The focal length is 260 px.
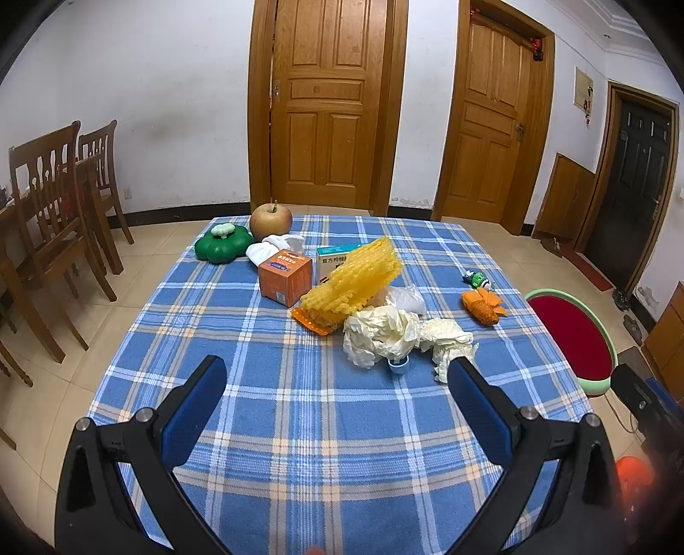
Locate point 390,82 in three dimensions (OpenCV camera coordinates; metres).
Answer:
(0.325, -1.267, 1.288)

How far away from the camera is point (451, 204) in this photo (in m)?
2.04

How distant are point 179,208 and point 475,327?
2067 mm

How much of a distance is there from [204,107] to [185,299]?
1664mm

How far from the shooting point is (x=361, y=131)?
5.489 feet

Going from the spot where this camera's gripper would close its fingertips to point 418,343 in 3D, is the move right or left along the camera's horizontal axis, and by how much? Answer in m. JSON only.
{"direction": "right", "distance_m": 0.070}

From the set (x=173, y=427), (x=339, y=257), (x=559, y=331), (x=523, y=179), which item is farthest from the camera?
(x=523, y=179)

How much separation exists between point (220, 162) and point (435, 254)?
1.66 metres

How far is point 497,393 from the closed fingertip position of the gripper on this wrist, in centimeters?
8.0

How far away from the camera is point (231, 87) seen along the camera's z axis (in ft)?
3.98

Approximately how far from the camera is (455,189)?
1.97 metres

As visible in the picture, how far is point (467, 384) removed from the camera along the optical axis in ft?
0.28

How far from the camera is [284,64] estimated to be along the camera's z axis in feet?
4.49

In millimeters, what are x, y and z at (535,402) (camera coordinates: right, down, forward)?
(206, 126, 196)

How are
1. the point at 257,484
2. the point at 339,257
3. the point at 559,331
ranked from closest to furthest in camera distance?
the point at 257,484 < the point at 339,257 < the point at 559,331

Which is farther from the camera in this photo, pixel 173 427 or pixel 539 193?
pixel 539 193

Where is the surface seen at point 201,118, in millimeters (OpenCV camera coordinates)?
(-906, -1081, 1314)

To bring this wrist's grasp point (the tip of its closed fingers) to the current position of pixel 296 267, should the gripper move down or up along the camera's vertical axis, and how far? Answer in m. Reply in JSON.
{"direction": "up", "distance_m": 0.051}

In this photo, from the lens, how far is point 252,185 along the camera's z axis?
1671 millimetres

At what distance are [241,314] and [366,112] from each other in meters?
1.83

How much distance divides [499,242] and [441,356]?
2.03m

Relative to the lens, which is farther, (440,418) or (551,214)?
(551,214)

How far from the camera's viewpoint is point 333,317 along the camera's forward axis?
24.0cm

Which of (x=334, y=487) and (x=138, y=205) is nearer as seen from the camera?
(x=334, y=487)

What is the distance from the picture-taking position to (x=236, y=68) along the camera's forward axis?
1.14 metres

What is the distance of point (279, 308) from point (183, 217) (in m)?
1.92

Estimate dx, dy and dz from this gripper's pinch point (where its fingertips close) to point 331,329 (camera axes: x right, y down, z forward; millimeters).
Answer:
(-8, 13, 133)
